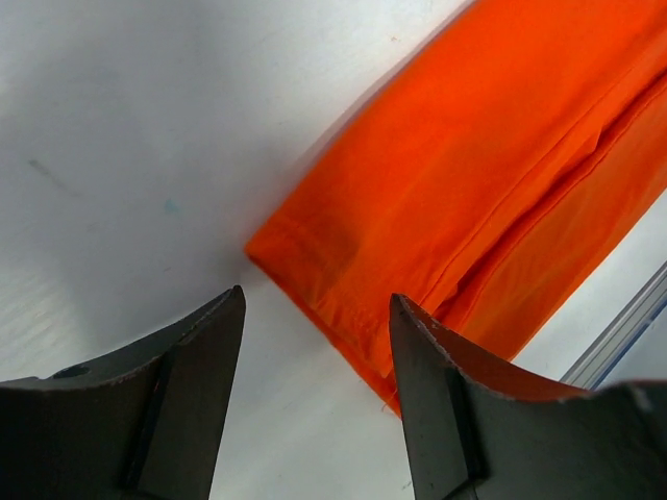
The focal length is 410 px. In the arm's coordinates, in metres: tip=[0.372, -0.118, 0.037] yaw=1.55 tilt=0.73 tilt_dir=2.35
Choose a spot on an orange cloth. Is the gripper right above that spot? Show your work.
Orange cloth: pixel (508, 158)
Spot straight below the gripper: (298, 286)
Gap right in the picture ≈ 0.120 m
Gap up in the picture ≈ 0.040 m
Picture right, in the arm's axes = (cos(yaw), sin(yaw)) = (cos(1.55), sin(1.55)) = (0.021, 1.000)
Picture up, in the arm's axes = (-sin(yaw), cos(yaw)) = (-1.000, 0.021)
Move = gap right · picture right + gap up · picture up = 0.120 · (0.021, 1.000) + 0.040 · (-1.000, 0.021) = (-0.037, 0.121) m
New position = tip + move = (0.372, -0.118) + (-0.037, 0.121) = (0.335, 0.003) m
Length of the move = √((-0.037)² + 0.121²) = 0.127 m
Lined up (within 0.02 m)? 0.127 ≥ 0.02, so no
